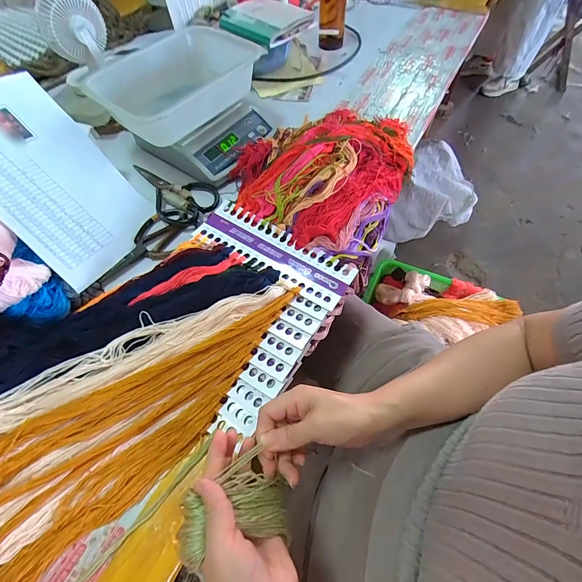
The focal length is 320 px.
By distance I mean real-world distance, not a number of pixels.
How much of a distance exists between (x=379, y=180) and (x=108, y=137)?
567 mm

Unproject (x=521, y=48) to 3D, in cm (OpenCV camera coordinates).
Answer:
(114.4, -120.4, 161.2)

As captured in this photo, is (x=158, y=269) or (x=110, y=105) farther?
(x=110, y=105)

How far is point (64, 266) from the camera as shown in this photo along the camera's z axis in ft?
1.508

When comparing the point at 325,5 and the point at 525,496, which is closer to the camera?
the point at 525,496

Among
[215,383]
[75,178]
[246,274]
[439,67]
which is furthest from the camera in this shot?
[439,67]

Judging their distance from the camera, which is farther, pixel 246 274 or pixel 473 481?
pixel 246 274

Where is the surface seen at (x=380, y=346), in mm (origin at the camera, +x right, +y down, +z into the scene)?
(148, 92, 539)

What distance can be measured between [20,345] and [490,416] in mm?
537

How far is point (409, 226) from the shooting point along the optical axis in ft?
3.663

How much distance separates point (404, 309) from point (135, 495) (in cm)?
79.3

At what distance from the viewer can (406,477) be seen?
345 mm

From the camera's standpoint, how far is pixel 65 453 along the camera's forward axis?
13.96 inches

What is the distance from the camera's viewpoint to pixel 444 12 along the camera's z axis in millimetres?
940

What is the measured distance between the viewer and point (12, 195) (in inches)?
17.40

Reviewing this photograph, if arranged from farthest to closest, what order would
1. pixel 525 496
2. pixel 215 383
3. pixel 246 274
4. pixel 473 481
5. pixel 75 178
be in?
pixel 75 178, pixel 246 274, pixel 215 383, pixel 473 481, pixel 525 496

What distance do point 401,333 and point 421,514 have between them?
0.292m

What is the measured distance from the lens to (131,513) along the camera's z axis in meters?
0.353

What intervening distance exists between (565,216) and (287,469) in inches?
63.83

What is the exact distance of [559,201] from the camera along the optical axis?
138.6cm

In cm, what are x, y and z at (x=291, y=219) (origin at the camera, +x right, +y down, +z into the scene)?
(0.0, -11.2, 50.9)

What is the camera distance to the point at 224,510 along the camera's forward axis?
0.272 m

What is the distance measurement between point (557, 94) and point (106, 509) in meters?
2.582
